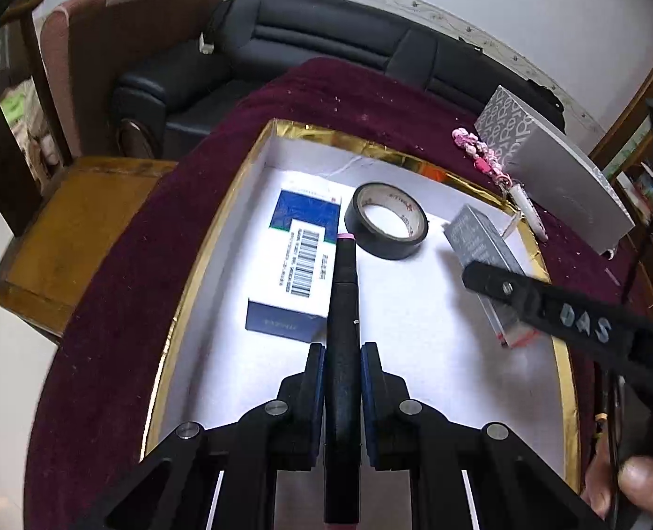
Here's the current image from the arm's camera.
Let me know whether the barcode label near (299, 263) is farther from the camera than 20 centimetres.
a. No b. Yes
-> a
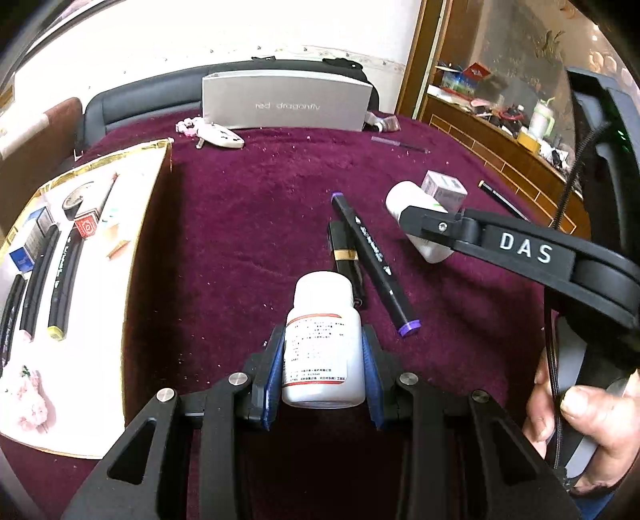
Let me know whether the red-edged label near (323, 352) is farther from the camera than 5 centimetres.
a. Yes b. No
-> a
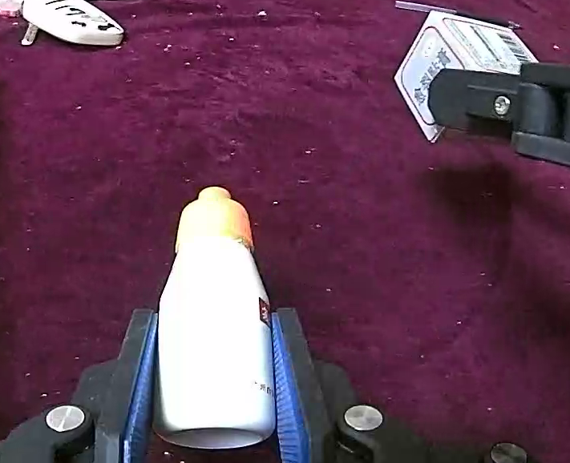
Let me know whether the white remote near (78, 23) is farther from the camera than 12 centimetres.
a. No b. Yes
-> b
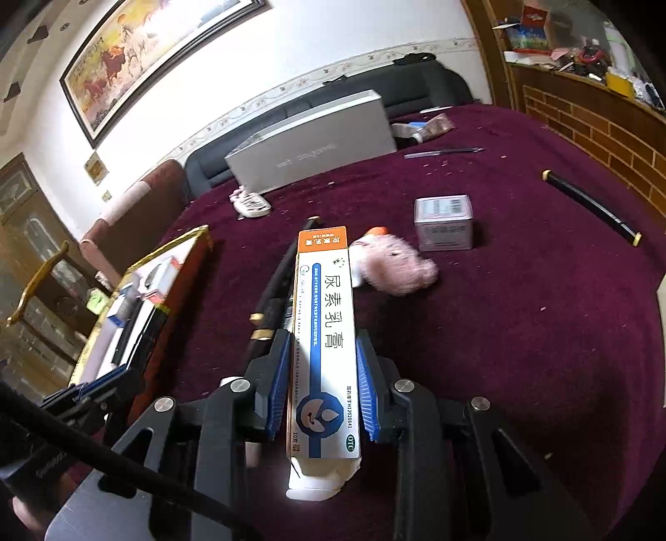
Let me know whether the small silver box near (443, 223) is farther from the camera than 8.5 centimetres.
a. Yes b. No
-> a
